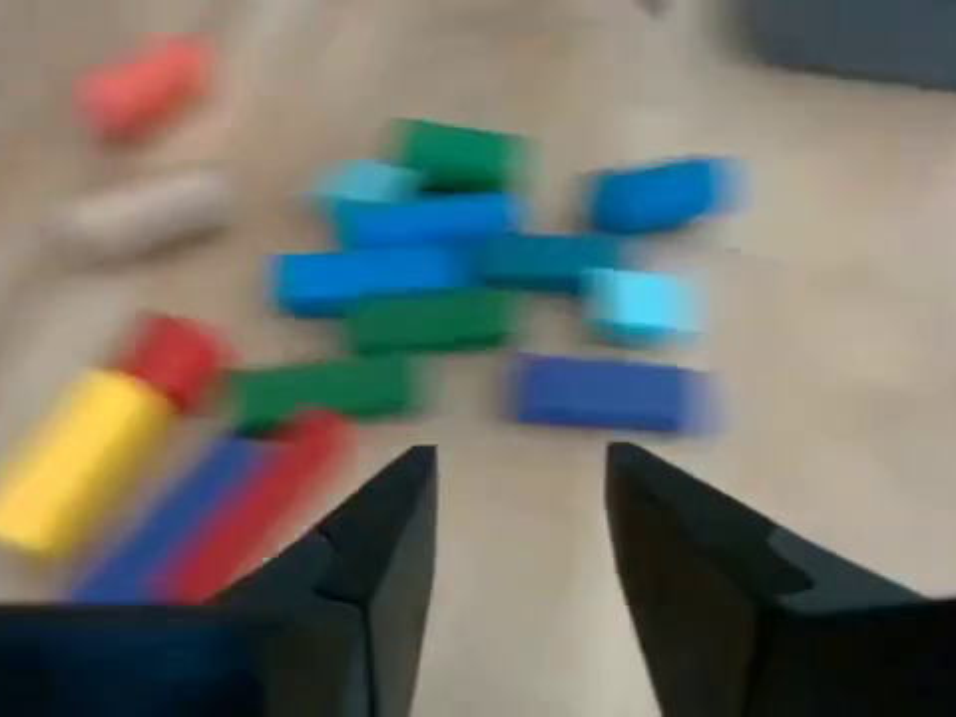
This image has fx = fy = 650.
Q1. If the items were listed from top to bottom as they appear in the image, would the green bar located at (x=465, y=158) come after the green block located at (x=451, y=319)?
A1. no

Q2. Which of the small red block located at (x=178, y=355) or the green block located at (x=451, y=319) would come nearer the other if slid rightward in the camera's view?
A2. the small red block

Q3. To shift the view from the small red block located at (x=178, y=355) toward the green block located at (x=451, y=319), should the camera pan left or right?
A3. right

